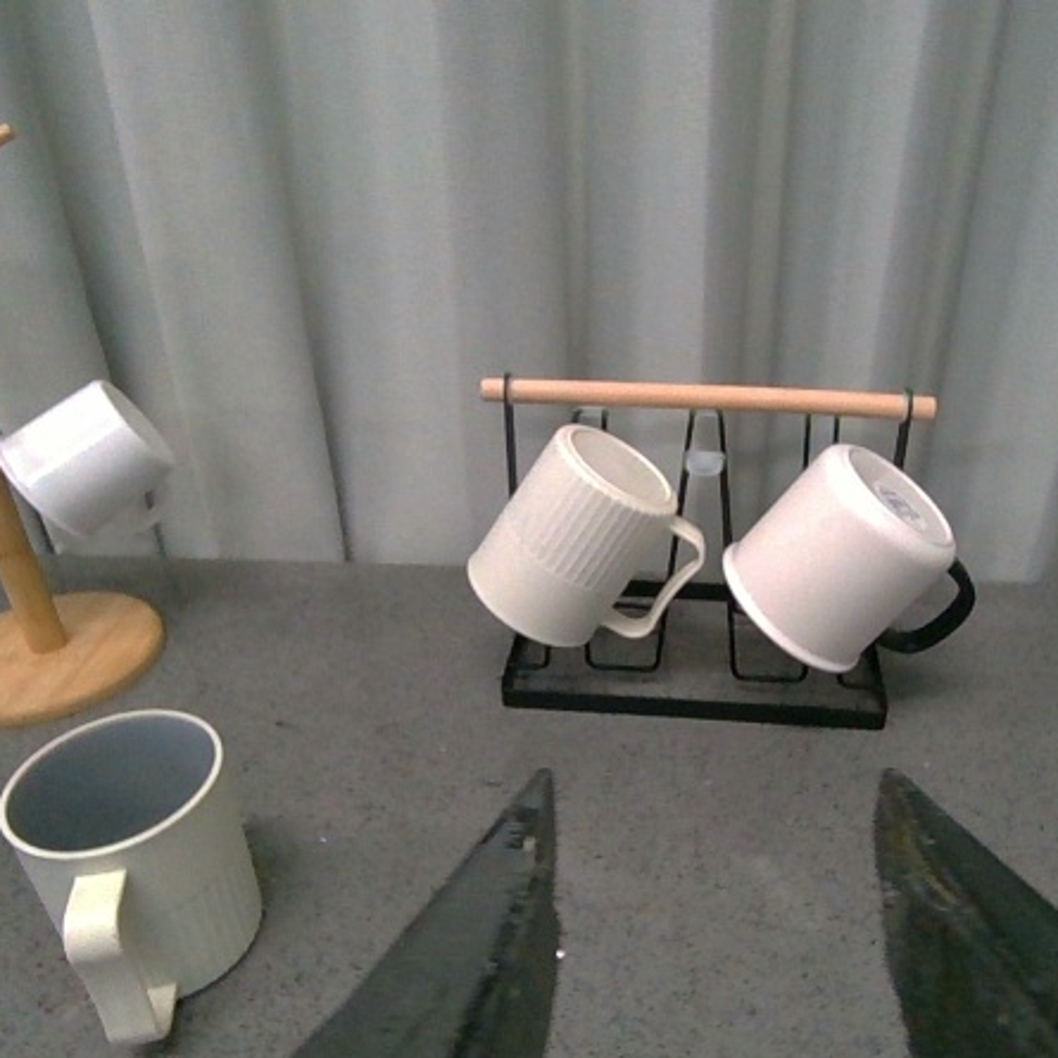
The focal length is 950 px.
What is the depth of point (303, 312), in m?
0.631
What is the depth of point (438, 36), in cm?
51.8
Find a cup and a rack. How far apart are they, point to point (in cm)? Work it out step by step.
Cup: pixel (181, 914), depth: about 36.8 cm
Rack: pixel (662, 676), depth: about 58.5 cm
Difference across the image: about 21.0 cm
Depth difference = 58.5 - 36.8 = 21.7 cm
Distance = sqrt(difference across the image^2 + depth difference^2) = sqrt(21.0^2 + 21.7^2) = 30.2 cm
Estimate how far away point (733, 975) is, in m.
0.405
